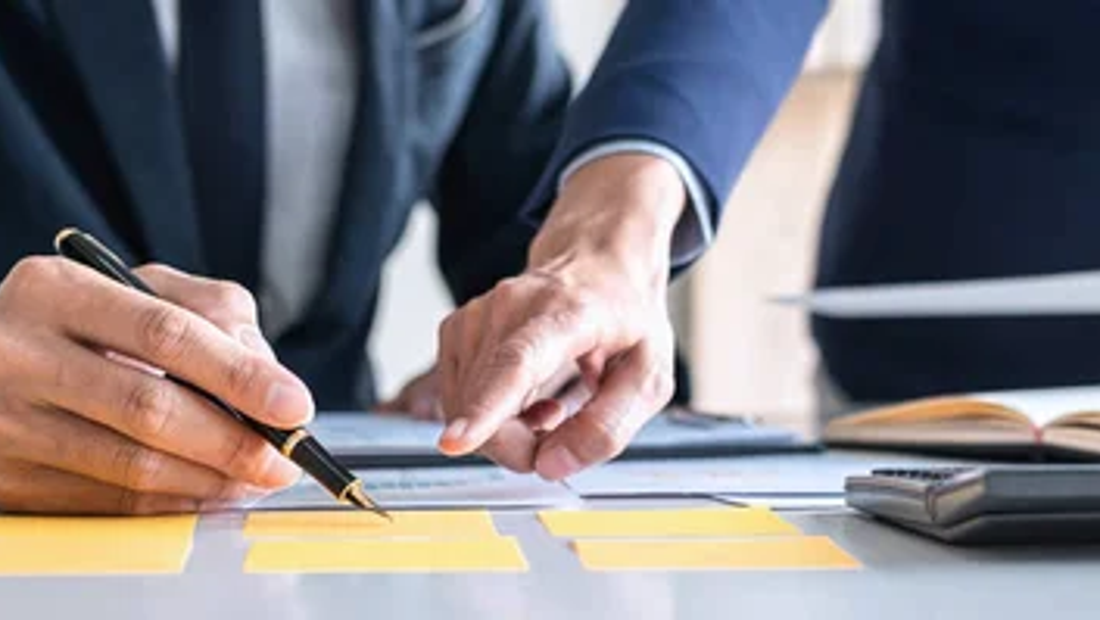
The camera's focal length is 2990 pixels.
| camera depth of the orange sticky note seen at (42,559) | 850 millimetres |
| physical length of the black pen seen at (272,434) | 136 millimetres |
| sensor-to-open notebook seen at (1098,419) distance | 1207 millimetres |
